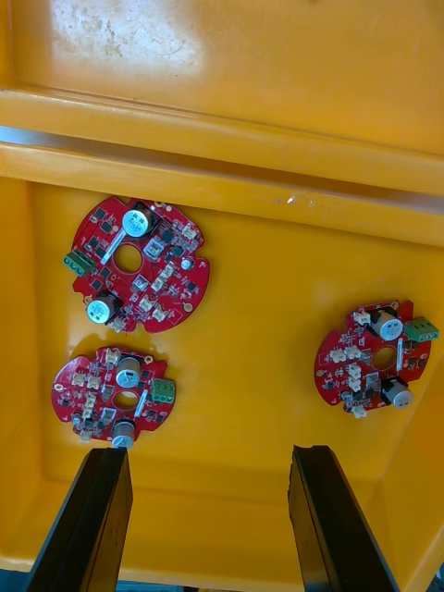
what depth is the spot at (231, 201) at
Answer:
0.164 meters or so.
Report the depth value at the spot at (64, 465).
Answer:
Maybe 0.320 meters.
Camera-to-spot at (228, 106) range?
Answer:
About 0.207 meters from the camera.
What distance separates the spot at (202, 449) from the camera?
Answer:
Close to 0.310 meters.
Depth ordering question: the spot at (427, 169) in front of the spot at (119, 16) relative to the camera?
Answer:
yep
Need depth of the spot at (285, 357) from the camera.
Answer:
Maybe 0.272 meters.
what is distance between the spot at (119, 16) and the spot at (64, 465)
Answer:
That's roughly 0.340 meters.
